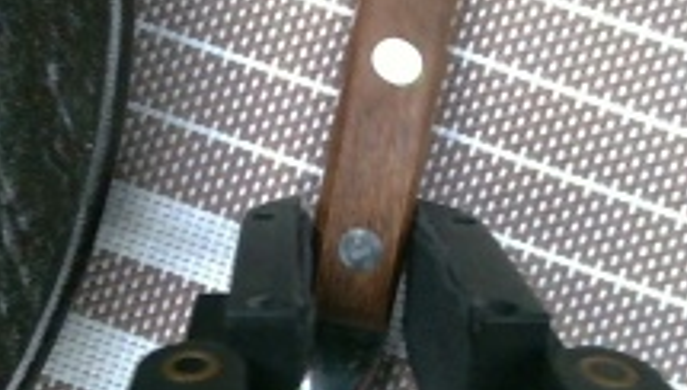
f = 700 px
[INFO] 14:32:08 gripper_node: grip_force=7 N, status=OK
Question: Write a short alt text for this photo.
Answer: A gripper's dark fingers close around a riveted wooden handle above a woven mat.

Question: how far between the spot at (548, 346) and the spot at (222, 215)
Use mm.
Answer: 60 millimeters.

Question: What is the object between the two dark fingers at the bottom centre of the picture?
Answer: A wooden handle with rivets

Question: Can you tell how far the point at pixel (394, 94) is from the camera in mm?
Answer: 88 millimeters.

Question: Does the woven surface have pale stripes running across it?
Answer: Yes, pale stripes run across the woven surface.

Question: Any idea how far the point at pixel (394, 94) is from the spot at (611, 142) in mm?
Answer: 47 millimeters.

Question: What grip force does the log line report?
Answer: The log line reports a grip force of 7 N.

